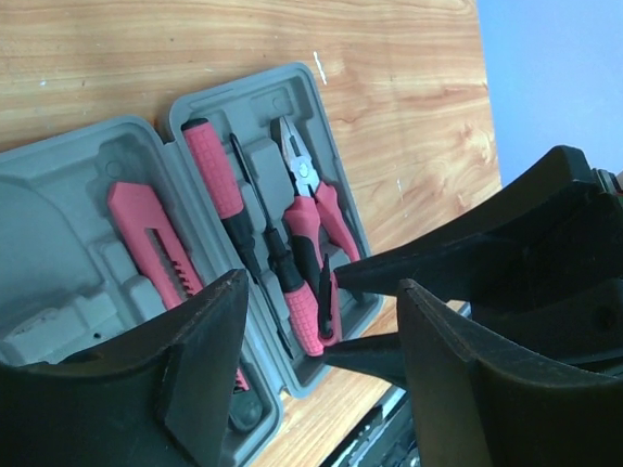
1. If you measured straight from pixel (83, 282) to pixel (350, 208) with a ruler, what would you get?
7 inches
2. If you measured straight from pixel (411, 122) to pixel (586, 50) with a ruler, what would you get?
13 inches
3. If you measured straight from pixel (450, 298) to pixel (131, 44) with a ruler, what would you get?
8 inches
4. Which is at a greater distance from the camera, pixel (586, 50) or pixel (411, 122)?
Pixel (586, 50)
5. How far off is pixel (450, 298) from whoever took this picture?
9 inches
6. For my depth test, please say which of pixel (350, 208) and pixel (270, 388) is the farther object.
Pixel (350, 208)
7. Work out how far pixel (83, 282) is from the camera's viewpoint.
8 inches
